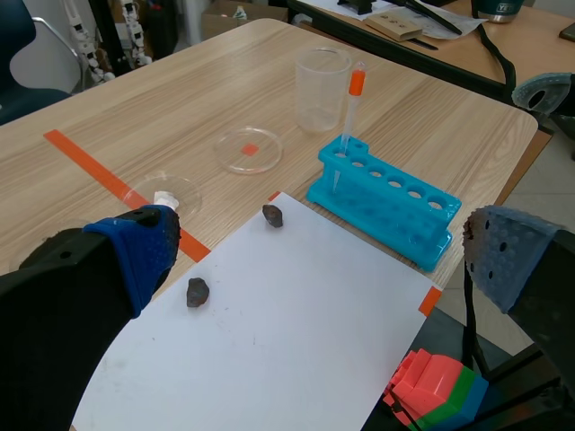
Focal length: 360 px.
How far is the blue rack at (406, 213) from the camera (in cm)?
38.9
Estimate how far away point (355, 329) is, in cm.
32.4
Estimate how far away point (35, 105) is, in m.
1.006
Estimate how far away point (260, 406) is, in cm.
27.8
